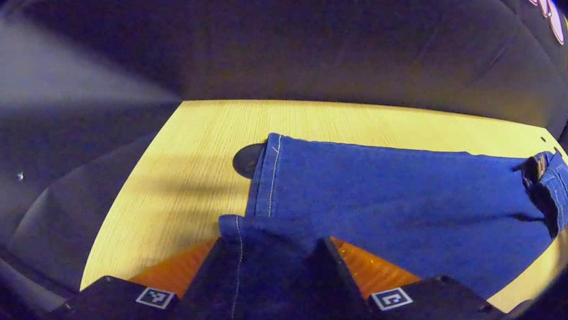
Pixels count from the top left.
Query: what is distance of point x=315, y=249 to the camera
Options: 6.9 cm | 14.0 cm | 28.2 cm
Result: 14.0 cm
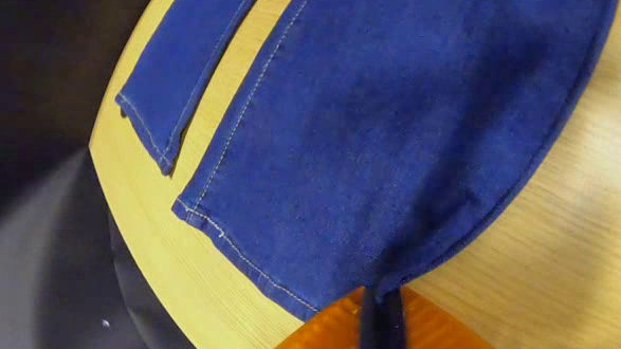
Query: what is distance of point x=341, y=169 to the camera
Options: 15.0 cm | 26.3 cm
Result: 15.0 cm
